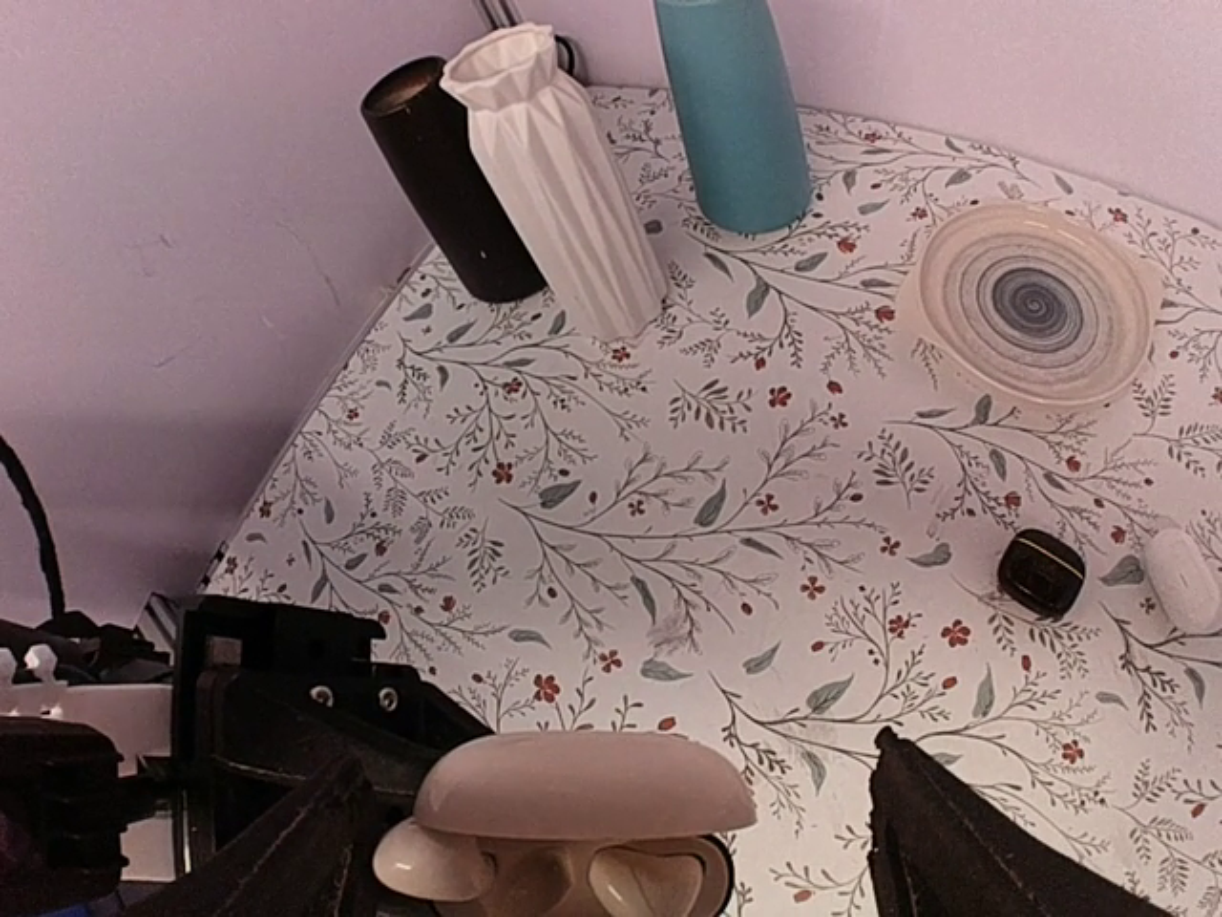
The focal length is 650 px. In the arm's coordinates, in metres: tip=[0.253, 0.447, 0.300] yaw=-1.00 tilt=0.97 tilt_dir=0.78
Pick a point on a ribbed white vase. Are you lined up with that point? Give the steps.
Ribbed white vase: pixel (541, 148)
Going straight down, the gripper lands at: (622, 788)
Error right in the picture: about -0.068 m
Error up in the picture: about 0.318 m
Picture right, in the arm's axes = (cos(yaw), sin(yaw)) = (cos(-1.00), sin(-1.00)) = (0.540, -0.841)
Picture up, in the arm's axes = (-sin(yaw), cos(yaw)) = (0.841, 0.540)
Move = error right * picture right + error up * picture up = -0.068 * (0.540, -0.841) + 0.318 * (0.841, 0.540) = (0.231, 0.229) m
New position = tip + move = (0.253, 0.447) + (0.231, 0.229) = (0.484, 0.676) m
Distance to move = sqrt(0.231^2 + 0.229^2) = 0.325 m
Lined up (within 0.02 m)? 0.325 >= 0.02, so no
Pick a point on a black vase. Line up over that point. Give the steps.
Black vase: pixel (417, 123)
Going straight down, the gripper lands at: (622, 788)
Error right in the picture: about -0.159 m
Error up in the picture: about 0.386 m
Picture right, in the arm's axes = (cos(yaw), sin(yaw)) = (cos(-1.00), sin(-1.00)) = (0.540, -0.841)
Picture up, in the arm's axes = (-sin(yaw), cos(yaw)) = (0.841, 0.540)
Move = error right * picture right + error up * picture up = -0.159 * (0.540, -0.841) + 0.386 * (0.841, 0.540) = (0.239, 0.342) m
New position = tip + move = (0.253, 0.447) + (0.239, 0.342) = (0.492, 0.789) m
Distance to move = sqrt(0.239^2 + 0.342^2) = 0.417 m
Already lined up (within 0.02 m)? 0.417 >= 0.02, so no
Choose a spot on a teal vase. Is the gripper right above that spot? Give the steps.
Teal vase: pixel (728, 71)
Going straight down, the gripper lands at: (622, 788)
Error right in the picture: about 0.047 m
Error up in the picture: about 0.395 m
Picture right, in the arm's axes = (cos(yaw), sin(yaw)) = (cos(-1.00), sin(-1.00)) = (0.540, -0.841)
Picture up, in the arm's axes = (-sin(yaw), cos(yaw)) = (0.841, 0.540)
Move = error right * picture right + error up * picture up = 0.047 * (0.540, -0.841) + 0.395 * (0.841, 0.540) = (0.358, 0.174) m
New position = tip + move = (0.253, 0.447) + (0.358, 0.174) = (0.611, 0.621) m
Distance to move = sqrt(0.358^2 + 0.174^2) = 0.398 m
Lined up (within 0.02 m)? 0.398 >= 0.02, so no
